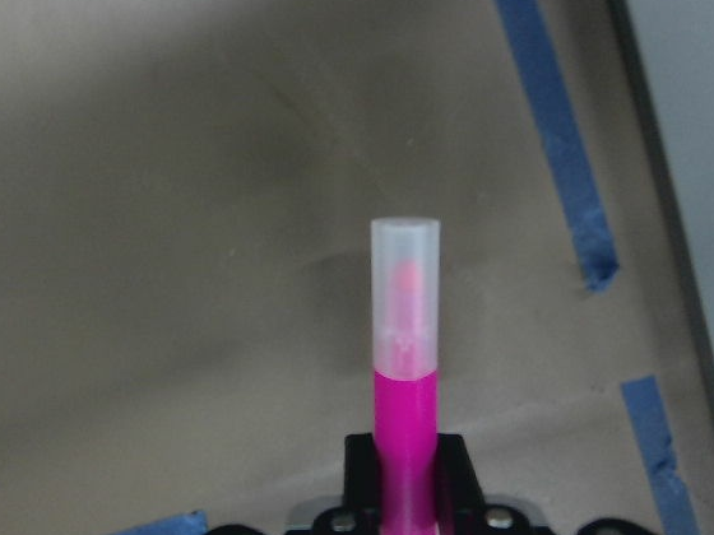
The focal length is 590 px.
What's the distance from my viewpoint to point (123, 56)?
Roughly 15.5 cm from the viewpoint.

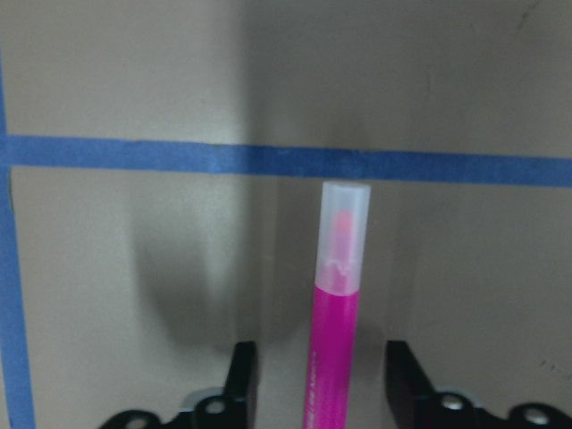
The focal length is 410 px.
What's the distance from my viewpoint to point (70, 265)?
Roughly 14.5 cm from the viewpoint.

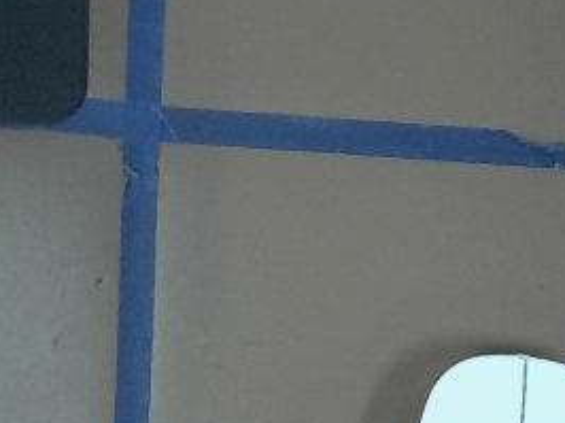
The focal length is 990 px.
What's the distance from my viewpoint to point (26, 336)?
Roughly 28.4 cm from the viewpoint.

